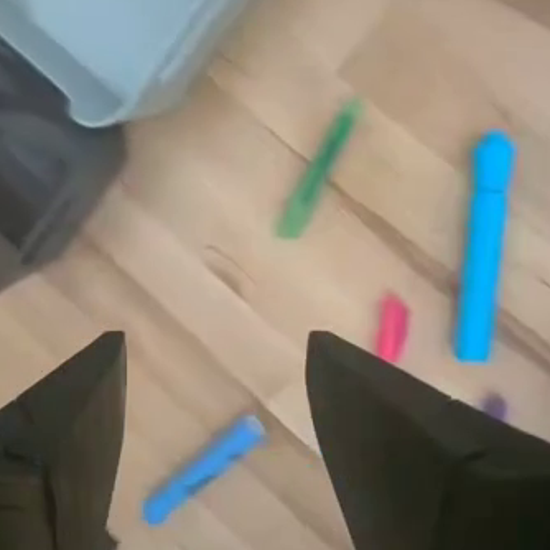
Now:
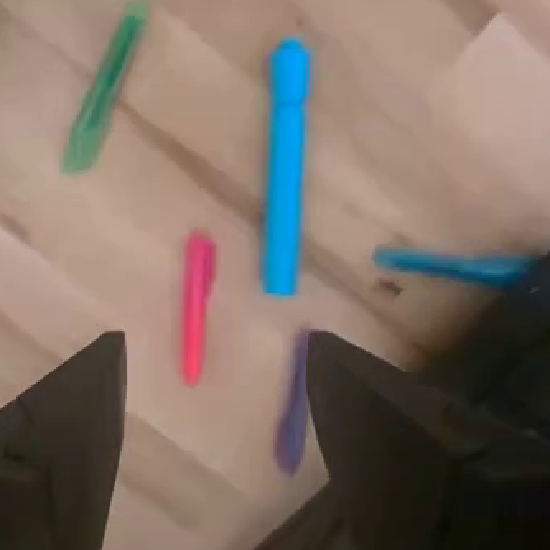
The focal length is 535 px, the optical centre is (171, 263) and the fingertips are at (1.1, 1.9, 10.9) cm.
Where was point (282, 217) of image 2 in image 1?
[477, 289]
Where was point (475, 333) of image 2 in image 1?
out of view
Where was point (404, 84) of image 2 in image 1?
out of view
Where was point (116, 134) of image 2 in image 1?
[324, 207]
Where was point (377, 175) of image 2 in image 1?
out of view
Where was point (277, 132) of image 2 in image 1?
[476, 215]
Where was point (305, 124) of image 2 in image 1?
[506, 209]
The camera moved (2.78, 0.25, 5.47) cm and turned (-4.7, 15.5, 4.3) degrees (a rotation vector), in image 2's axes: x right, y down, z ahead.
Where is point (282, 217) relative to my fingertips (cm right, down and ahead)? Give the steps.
Same point in image 1: (477, 289)
Lens distortion: small, but the shift is too small to rely on once the turn is undone
Depth by eye ≈ 26.3 cm
Right of the camera = (x - centre x) * depth / focal length = (282 - 171) * 26.3 / 535 = 5.5 cm
Down from the camera = (y - centre y) * depth / focal length = (217 - 263) * 26.3 / 535 = -2.3 cm
From the fingertips = (right, down, depth) - fingertips = (5.5, -2.3, 26.3) - (1.1, 1.9, 10.9) = (4.4, -4.2, 15.4) cm
Is that point where the fingertips would close? no
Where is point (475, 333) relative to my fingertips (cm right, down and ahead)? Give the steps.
Same point in image 1: out of view, so can't triangulate
Depth by eye ≈ 26.7 cm
Right of the camera = (x - centre x) * depth / focal length = (475 - 171) * 26.7 / 535 = 15.2 cm
Down from the camera = (y - centre y) * depth / focal length = (333 - 263) * 26.7 / 535 = 3.5 cm
From the fingertips = (right, down, depth) - fingertips = (15.2, 3.5, 26.7) - (1.1, 1.9, 10.9) = (14.1, 1.6, 15.8) cm
Is that point where the fingertips would close? no
